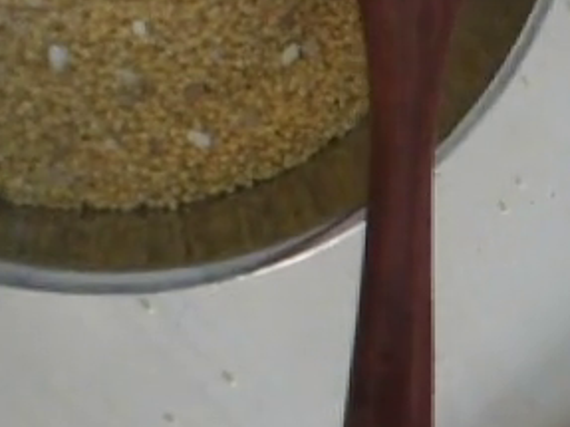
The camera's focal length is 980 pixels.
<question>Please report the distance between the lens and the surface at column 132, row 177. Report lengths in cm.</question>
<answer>Around 15 cm</answer>
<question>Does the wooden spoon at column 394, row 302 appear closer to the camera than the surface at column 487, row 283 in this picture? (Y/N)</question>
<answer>Y</answer>
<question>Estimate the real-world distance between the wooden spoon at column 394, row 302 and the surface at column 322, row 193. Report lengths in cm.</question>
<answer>Around 5 cm</answer>
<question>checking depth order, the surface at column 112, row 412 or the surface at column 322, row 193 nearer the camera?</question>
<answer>The surface at column 322, row 193</answer>
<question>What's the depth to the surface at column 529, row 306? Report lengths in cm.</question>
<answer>Around 24 cm</answer>
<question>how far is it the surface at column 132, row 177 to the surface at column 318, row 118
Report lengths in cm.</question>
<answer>Around 3 cm</answer>
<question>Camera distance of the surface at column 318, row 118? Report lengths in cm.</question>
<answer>Around 16 cm</answer>
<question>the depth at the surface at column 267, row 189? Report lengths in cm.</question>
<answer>Around 16 cm</answer>
